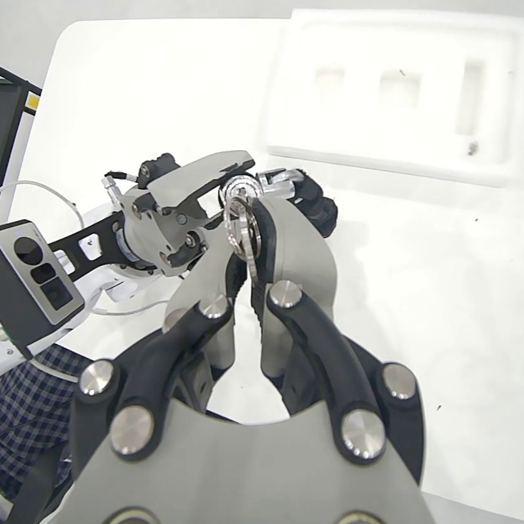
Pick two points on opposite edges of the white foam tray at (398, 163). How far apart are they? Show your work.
Physical size: about 21.3 cm
Edge pixels: (392, 171), (407, 10)
Size in the image = sqrt((407 - 392)^2 + (171 - 10)^2) = 162 px
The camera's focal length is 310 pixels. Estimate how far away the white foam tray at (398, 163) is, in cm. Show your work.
Distance from the camera = focal length * physical size / size in the image = 310 * 21.3 / 162 = 40.8 cm
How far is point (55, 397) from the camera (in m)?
0.579
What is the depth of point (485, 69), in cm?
36.3
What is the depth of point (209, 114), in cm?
49.4
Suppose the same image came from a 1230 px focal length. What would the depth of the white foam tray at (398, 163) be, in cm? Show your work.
Distance from the camera = focal length * physical size / size in the image = 1230 * 21.3 / 162 = 161.7 cm
